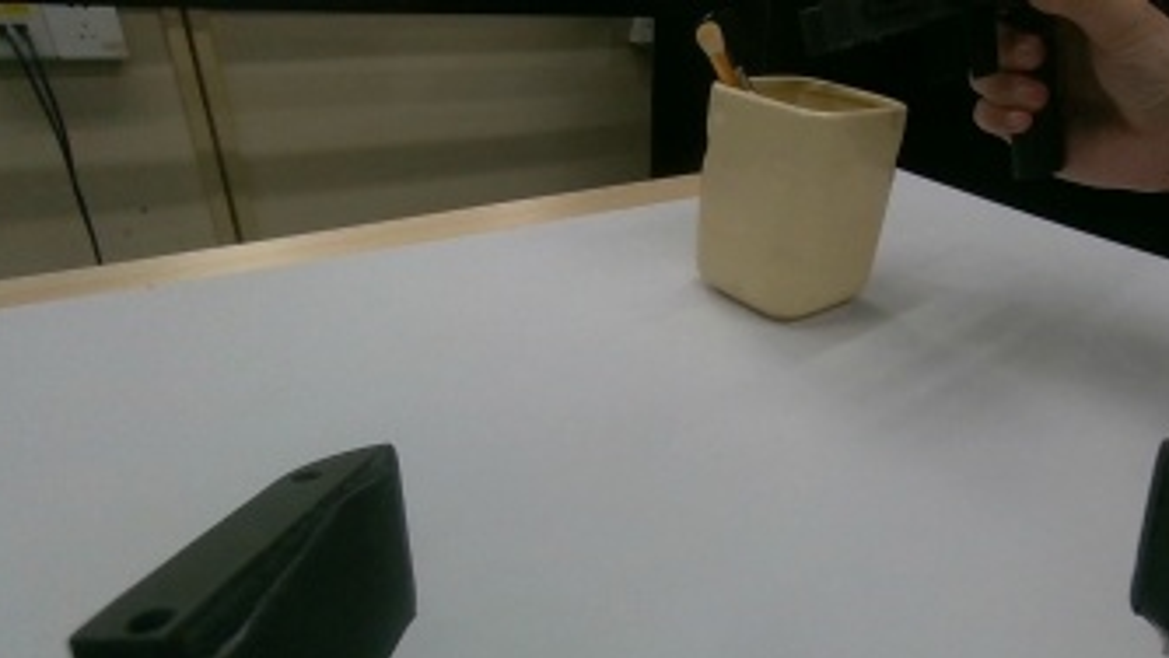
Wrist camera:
For the cup seen at (803, 131), the width is 4.0 inches.
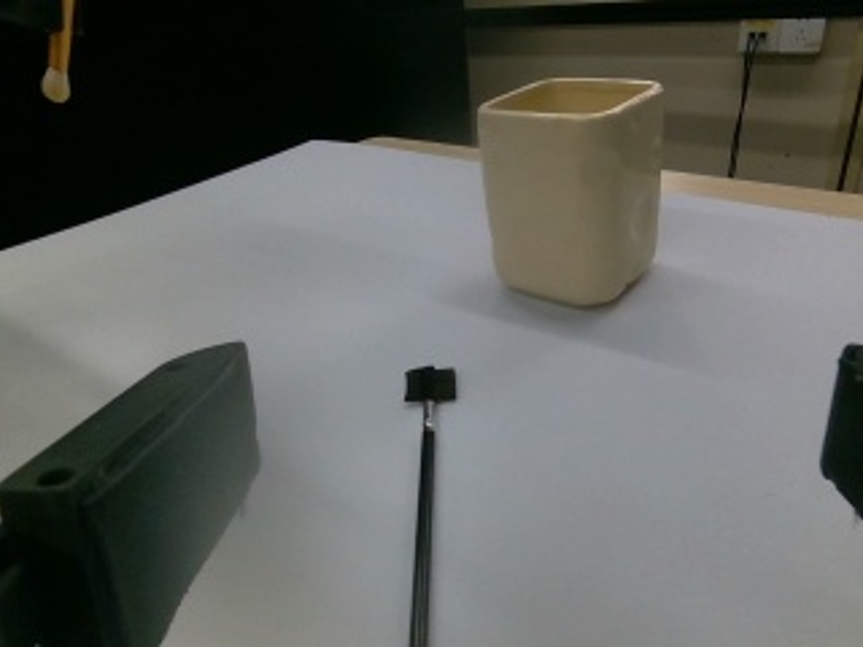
For the cream square cup seen at (570, 133), the width is 3.8 inches.
